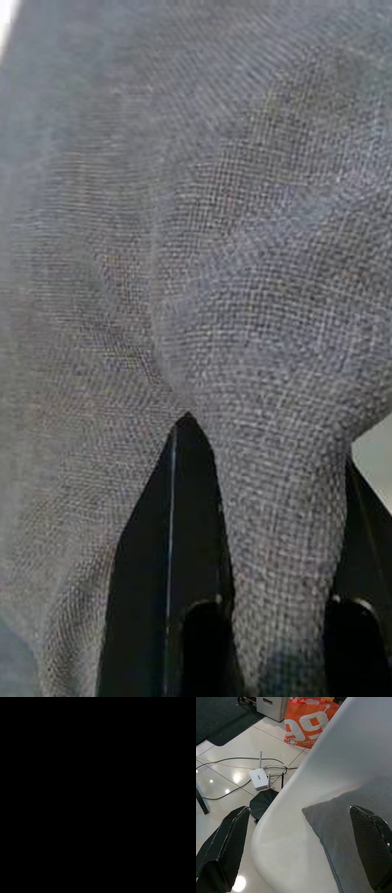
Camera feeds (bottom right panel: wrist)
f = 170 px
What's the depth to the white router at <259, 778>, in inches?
39.6 inches
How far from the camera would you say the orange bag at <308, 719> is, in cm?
105.8 centimeters
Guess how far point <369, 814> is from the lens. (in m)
0.096 meters
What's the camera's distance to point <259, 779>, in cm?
100.4 centimeters
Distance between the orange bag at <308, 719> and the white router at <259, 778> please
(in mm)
489 millimeters
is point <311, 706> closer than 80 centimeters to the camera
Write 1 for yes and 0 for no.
0
